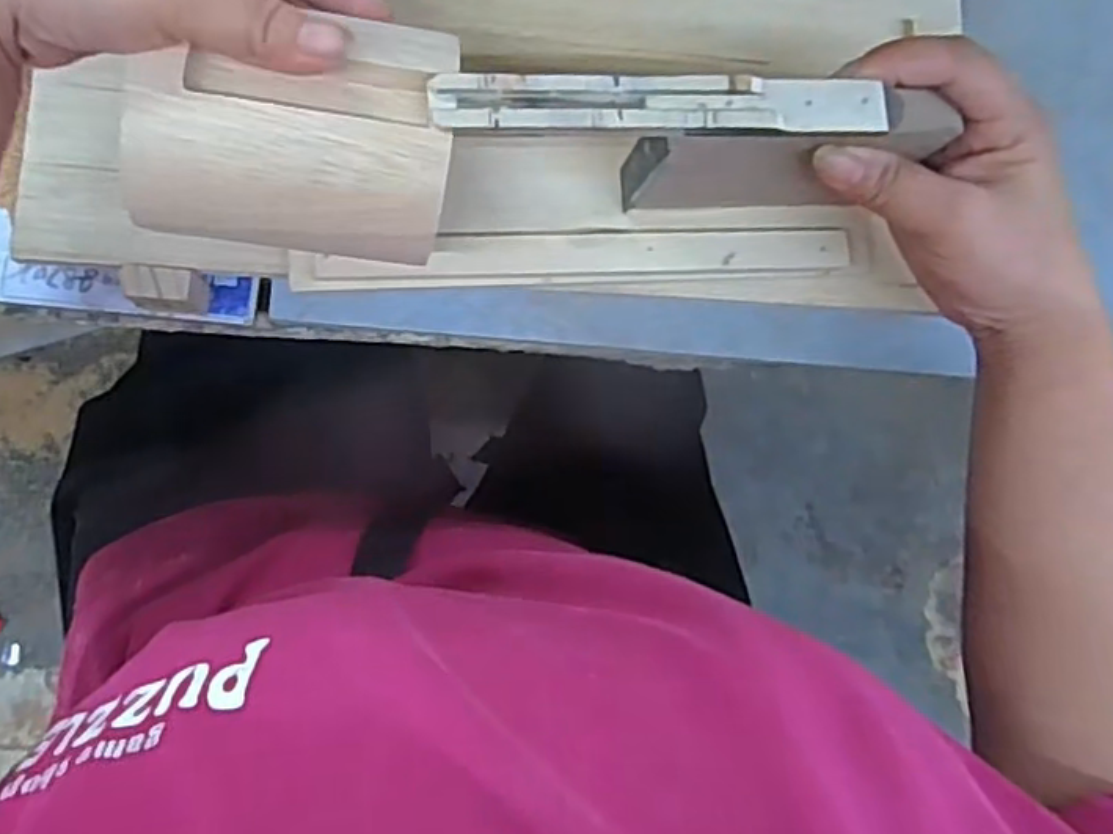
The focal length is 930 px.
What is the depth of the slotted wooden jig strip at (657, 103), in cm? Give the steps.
Endpoints: (428, 103), (887, 106)
True size ≈ 14.6 cm
Size in the image = √((887 − 428)² + (106 − 103)²) = 459 px
Depth = focal length × true size / size in the image = 930 × 14.6 / 459 = 29.6 cm
